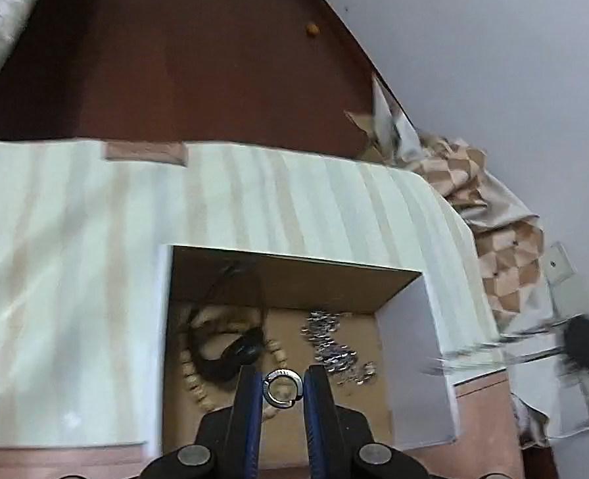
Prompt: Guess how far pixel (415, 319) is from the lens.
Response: Approximately 10.9in

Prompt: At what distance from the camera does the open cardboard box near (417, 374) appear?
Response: Approximately 10.4in

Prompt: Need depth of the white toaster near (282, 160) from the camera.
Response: Not in this picture

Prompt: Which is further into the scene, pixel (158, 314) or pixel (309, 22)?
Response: Pixel (309, 22)

